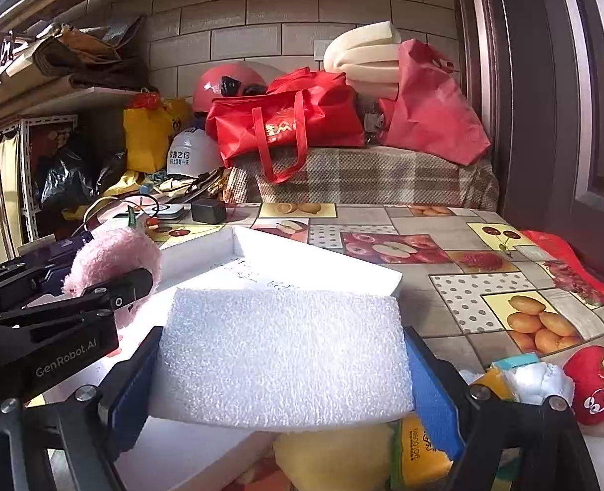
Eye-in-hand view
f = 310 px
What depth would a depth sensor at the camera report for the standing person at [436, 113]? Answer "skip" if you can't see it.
skip
At what distance from the camera does the surface at [457, 107] appear?
25.3 inches
Can the camera see the wide white foam block right now?
yes
Find the depth of the surface at [196, 354].
3.7 inches
